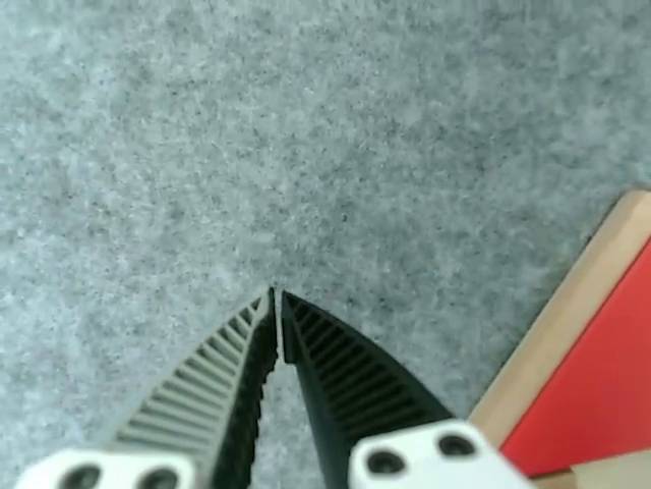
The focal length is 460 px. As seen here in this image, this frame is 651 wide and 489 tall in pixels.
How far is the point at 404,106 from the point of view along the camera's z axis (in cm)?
14.5

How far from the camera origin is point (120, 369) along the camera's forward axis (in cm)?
15.2

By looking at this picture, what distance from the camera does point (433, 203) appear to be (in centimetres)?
14.8

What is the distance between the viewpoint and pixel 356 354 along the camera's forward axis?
0.10 meters

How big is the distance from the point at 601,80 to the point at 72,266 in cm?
17.9

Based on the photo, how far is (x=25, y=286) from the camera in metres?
0.15

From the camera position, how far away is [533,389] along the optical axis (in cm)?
14.7

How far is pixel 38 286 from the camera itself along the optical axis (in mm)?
149

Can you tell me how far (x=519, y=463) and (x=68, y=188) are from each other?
0.17 metres

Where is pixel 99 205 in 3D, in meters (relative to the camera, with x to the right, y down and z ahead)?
(-0.071, -0.013, 0.146)

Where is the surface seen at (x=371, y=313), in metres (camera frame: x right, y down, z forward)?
(0.016, 0.022, 0.151)

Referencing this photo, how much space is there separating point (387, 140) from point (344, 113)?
0.052 feet

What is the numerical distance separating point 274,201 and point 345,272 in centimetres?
3.3

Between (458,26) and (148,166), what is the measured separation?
0.11 metres

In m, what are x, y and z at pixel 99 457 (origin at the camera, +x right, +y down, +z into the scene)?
(-0.035, 0.033, 0.071)

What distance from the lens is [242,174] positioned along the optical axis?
0.478 ft

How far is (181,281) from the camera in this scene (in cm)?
14.9

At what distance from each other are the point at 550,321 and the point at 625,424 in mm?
41
